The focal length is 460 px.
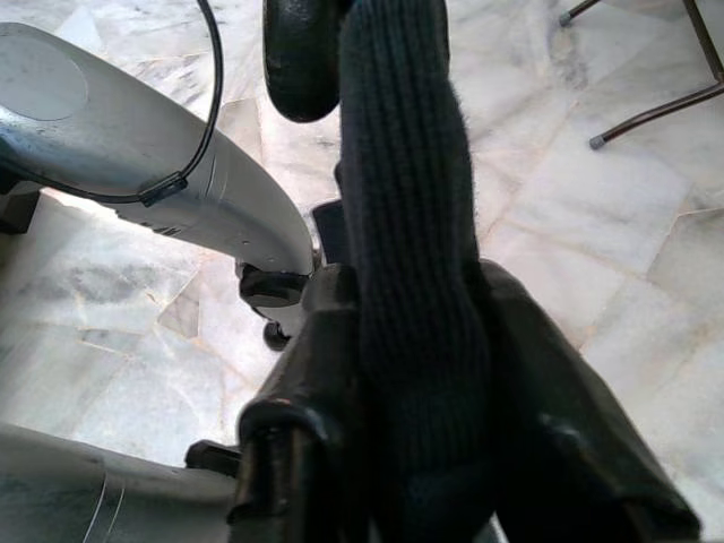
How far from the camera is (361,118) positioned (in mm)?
61

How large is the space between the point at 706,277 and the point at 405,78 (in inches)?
39.04

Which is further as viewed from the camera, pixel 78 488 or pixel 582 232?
pixel 582 232

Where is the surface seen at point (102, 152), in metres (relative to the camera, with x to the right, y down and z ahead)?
(-0.150, -0.065, 0.261)

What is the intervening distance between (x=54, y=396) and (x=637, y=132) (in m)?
1.312

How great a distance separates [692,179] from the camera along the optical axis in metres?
0.910

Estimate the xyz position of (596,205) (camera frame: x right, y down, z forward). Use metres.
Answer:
(0.474, -0.121, 0.915)

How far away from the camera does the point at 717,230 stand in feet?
2.831

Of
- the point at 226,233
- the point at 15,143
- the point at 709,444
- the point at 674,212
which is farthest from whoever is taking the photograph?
the point at 674,212

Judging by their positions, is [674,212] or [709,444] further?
[674,212]

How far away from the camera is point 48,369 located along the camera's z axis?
2.981ft

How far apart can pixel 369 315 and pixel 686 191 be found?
106.8 centimetres

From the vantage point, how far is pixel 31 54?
0.246 meters

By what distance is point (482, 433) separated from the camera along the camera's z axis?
0.200 feet

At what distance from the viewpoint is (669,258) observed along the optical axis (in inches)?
33.54

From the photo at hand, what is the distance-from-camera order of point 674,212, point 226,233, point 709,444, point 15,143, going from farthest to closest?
point 674,212, point 709,444, point 226,233, point 15,143

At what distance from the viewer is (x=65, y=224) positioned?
41.58 inches

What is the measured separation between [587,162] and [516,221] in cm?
21.2

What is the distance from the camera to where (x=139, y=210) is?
295mm

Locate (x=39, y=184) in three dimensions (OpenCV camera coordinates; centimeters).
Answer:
(-19.4, -4.8, 27.2)

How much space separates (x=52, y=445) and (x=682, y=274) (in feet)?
3.169

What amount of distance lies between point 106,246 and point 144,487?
0.860 metres

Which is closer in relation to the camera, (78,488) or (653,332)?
(78,488)
